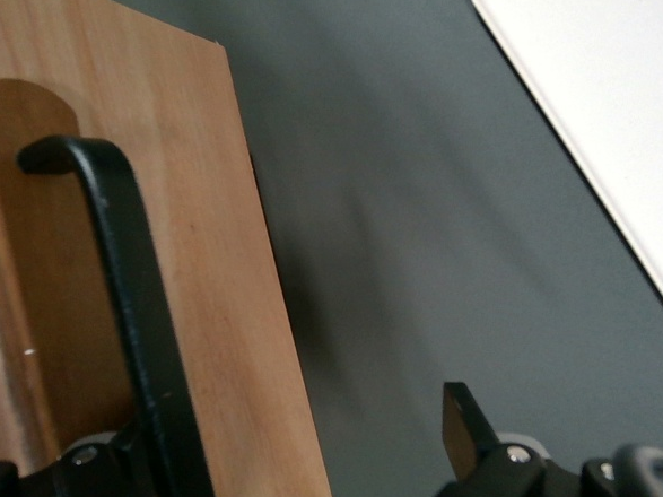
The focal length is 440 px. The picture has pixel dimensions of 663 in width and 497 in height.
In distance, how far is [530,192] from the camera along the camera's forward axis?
1.021 feet

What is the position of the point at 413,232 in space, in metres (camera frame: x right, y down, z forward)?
(0.068, -0.014, 0.356)

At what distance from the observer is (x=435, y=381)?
1.197 feet

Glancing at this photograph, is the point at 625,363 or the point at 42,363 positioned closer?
the point at 42,363

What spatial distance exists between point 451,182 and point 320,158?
0.386 feet

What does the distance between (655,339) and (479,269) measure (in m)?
0.123

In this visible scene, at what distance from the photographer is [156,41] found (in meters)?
0.180

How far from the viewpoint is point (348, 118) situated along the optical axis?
36.8cm

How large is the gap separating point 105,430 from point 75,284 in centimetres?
4.5

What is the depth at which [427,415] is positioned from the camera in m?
0.372

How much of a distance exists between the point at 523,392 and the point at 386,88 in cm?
26.2

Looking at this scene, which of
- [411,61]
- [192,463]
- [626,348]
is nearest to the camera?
[192,463]

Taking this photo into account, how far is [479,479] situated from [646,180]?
274 mm

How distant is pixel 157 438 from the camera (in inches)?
4.29

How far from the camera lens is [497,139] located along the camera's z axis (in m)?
0.317

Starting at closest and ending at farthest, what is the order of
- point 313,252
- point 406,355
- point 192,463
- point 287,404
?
1. point 192,463
2. point 287,404
3. point 406,355
4. point 313,252

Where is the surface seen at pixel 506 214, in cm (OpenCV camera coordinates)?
(13.0, -2.6, 32.1)

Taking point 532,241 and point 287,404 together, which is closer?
point 287,404

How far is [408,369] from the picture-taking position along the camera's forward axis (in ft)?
1.230

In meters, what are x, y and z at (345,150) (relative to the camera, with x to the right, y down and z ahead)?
(0.012, -0.084, 0.374)

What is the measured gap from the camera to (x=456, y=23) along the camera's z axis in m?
0.318

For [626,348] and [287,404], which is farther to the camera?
[626,348]

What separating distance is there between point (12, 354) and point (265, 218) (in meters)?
0.311
